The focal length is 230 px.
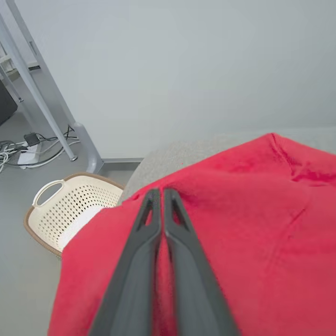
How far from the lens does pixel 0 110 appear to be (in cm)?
171.0

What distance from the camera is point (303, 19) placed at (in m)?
0.470

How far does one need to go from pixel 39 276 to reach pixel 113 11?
0.753 meters

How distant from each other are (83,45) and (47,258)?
2.112 ft

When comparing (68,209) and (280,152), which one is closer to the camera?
(280,152)

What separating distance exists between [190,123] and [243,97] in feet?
0.543

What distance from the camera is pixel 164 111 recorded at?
0.697 metres

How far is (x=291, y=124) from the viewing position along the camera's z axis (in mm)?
621

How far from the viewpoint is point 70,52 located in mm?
638

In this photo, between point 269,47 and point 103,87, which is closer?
point 269,47

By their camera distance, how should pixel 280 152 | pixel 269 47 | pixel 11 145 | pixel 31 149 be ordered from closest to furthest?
pixel 280 152 < pixel 269 47 < pixel 31 149 < pixel 11 145

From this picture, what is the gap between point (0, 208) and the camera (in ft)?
3.160

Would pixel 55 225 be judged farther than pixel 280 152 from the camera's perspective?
Yes

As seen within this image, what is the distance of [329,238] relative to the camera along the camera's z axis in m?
0.142

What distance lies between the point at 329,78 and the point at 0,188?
1324 millimetres

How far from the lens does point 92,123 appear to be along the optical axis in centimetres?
79.3

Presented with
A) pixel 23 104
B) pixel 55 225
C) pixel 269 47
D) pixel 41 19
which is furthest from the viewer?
pixel 23 104

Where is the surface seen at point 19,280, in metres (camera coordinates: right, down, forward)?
(-0.454, 0.345, 0.675)

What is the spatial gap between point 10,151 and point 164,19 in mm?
1156

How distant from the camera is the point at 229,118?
26.03 inches

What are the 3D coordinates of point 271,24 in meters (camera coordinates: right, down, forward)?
(0.219, -0.303, 0.489)

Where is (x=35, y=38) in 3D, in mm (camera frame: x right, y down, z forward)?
(-360, -354, 630)

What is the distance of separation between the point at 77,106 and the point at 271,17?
591 mm
